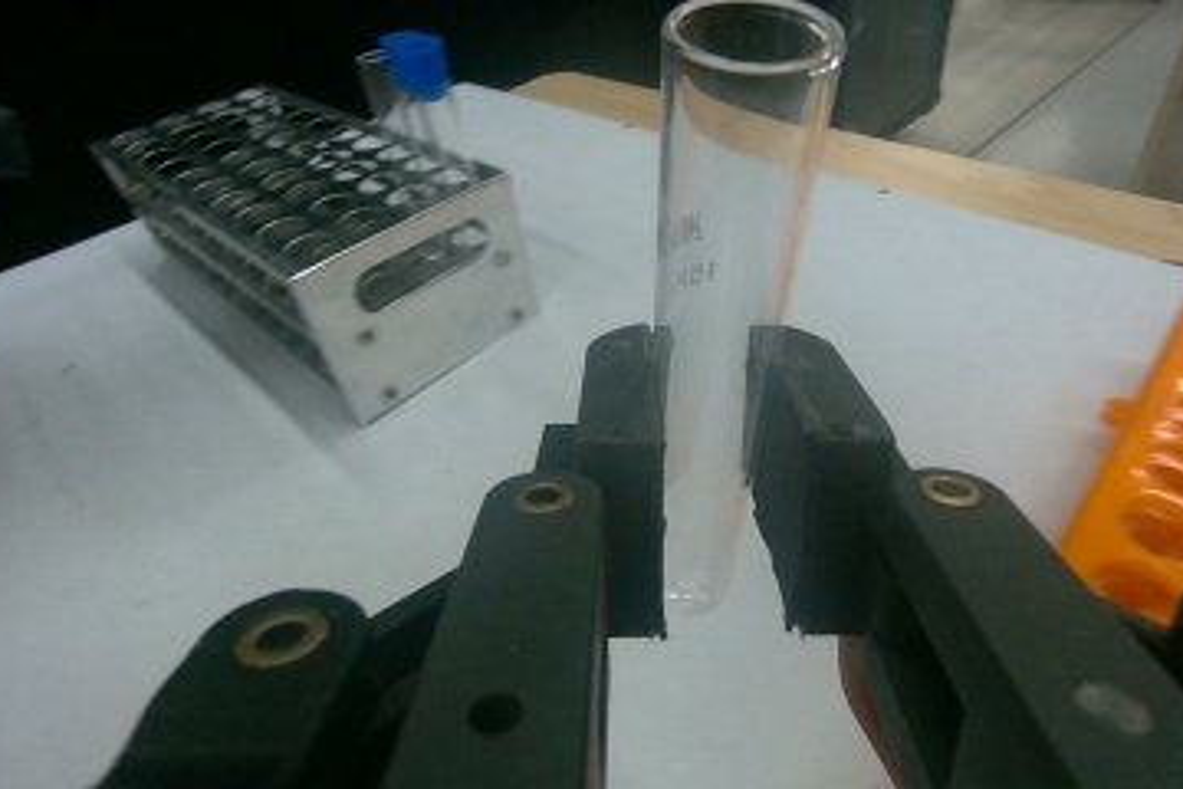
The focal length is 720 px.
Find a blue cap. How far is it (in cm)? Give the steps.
Location: (415, 50)
Endpoints: (393, 73), (446, 55)
Apparent size = √((446 - 393)² + (73 - 55)²) = 56 px
Real size ≈ 2.2 cm
Depth = focal length × real size / apparent size = 720 × 2.2 / 56 = 28.3 cm
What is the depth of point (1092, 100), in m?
2.102
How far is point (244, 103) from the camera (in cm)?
41.1
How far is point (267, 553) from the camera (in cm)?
25.9
